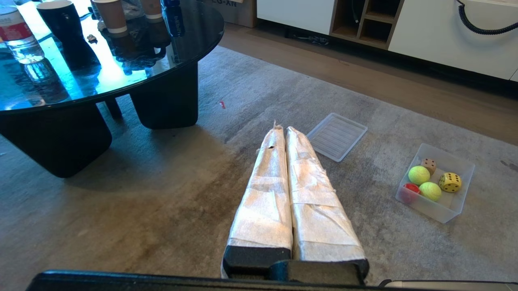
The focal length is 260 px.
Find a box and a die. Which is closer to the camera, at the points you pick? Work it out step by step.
Box: pixel (443, 209), depth ≈ 79.4 cm
Die: pixel (450, 182), depth ≈ 88.4 cm
Comparison: 79.4 < 88.4
Closer to the camera: box
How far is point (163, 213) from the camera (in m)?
0.857
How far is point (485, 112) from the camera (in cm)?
126.1
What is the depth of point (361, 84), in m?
1.449
